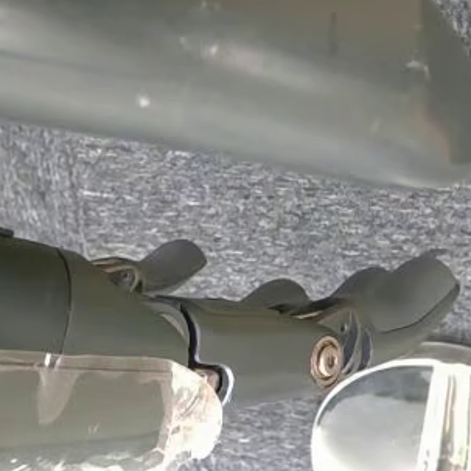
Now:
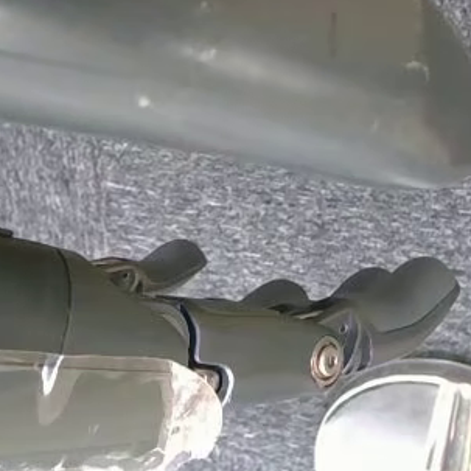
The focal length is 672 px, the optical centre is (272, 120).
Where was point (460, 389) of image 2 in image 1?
[454, 369]
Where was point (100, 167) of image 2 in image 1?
[75, 176]
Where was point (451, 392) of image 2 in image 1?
[445, 373]
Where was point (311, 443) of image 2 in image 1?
[307, 442]
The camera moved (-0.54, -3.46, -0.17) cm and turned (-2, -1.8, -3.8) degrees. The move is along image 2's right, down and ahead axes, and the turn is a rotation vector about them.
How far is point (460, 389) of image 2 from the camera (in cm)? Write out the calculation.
In image 1: (454, 369)
Lens distortion: small
Corrected for the turn = (454, 369) rotated by (2, 1.8, 3.8) degrees = (458, 357)
Parallax in y = 357 - 389 = -32 px
Pixels from centre = 357 - 120 = 237 px
Depth = (focal length * move down - pixels from centre * move ahead) / parallax = (672 * (-3.46) - 237 * (-0.17)) / (-32) = (-2325.12 - (-40.29)) / (-32) = -2284.83 / (-32) = 71.4 cm
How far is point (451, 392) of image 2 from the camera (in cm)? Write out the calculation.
In image 1: (445, 373)
Lens distortion: small
Corrected for the turn = (445, 373) rotated by (2, 1.8, 3.8) degrees = (449, 360)
Parallax in y = 360 - 392 = -32 px
Pixels from centre = 360 - 120 = 240 px
Depth = (focal length * move down - pixels from centre * move ahead) / parallax = (672 * (-3.46) - 240 * (-0.17)) / (-32) = (-2325.12 - (-40.8)) / (-32) = -2284.32 / (-32) = 71.4 cm
